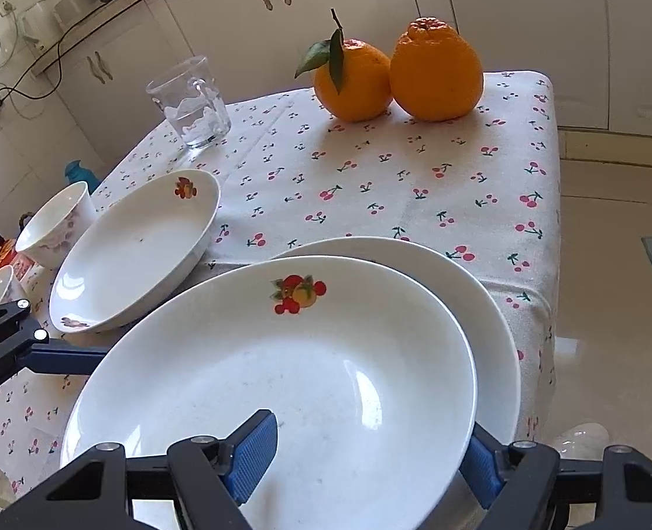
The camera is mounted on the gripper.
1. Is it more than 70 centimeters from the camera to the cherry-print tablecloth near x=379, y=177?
No.
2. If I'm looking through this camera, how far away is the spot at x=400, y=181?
Approx. 31.5 centimeters.
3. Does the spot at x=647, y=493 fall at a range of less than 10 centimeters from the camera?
Yes.
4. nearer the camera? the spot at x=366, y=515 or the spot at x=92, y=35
The spot at x=366, y=515.
